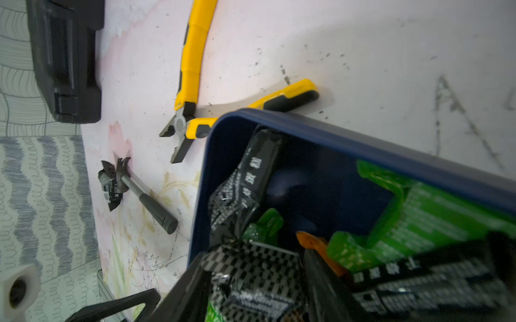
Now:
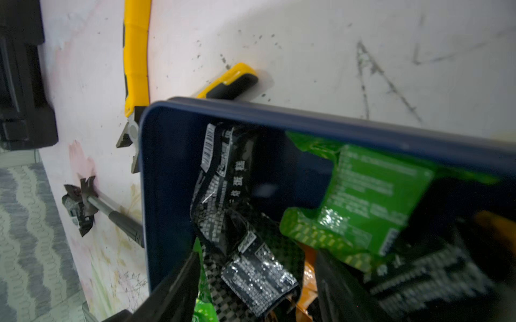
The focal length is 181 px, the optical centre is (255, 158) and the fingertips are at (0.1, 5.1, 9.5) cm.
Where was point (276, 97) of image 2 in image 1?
[334, 116]
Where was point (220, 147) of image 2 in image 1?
[274, 158]
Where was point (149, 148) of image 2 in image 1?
[212, 151]
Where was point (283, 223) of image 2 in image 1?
[330, 246]
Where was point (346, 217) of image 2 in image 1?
[403, 253]
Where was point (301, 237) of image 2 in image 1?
[346, 262]
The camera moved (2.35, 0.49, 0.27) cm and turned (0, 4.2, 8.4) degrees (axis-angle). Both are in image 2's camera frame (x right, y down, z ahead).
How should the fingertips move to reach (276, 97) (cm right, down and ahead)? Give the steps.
In image 1: (334, 116)
Lens distortion: small
With the camera's turn undone = (334, 116) rotated by (0, -4.2, -8.4) degrees = (312, 107)
Shift in x = 312 − 276 = 36 px
Pixels from centre = 312 − 255 = 57 px
Depth = (focal length × move right − pixels from centre × move ahead) / shift = (181 × 2.35 − 57 × 0.27) / 36 = (425.35 − 15.39) / 36 = 409.96 / 36 = 11.4 cm
Right of the camera ≈ 1.3 cm
Down from the camera ≈ -3.6 cm
From the fingertips = (right, down, depth) − fingertips = (1.3, -3.6, 11.4) − (0.1, 5.1, 9.5) = (1.2, -8.7, 1.9) cm
Between the fingers? no
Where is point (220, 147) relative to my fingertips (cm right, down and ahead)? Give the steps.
In image 1: (274, 158)
Lens distortion: small
With the camera's turn undone = (274, 158) rotated by (0, -4.2, -8.4) degrees = (261, 156)
Shift in x = 261 − 220 = 41 px
Pixels from centre = 261 − 255 = 6 px
Depth = (focal length × move right − pixels from centre × move ahead) / shift = (181 × 2.35 − 6 × 0.27) / 41 = (425.35 − 1.62) / 41 = 423.73 / 41 = 10.3 cm
Right of the camera = (x − centre x) × depth / focal length = (220 − 255) × 10.3 / 181 = -2.0 cm
Down from the camera = (y − centre y) × depth / focal length = (147 − 158) × 10.3 / 181 = -0.6 cm
From the fingertips = (right, down, depth) − fingertips = (-2.0, -0.6, 10.3) − (0.1, 5.1, 9.5) = (-2.1, -5.7, 0.8) cm
Between the fingers? no
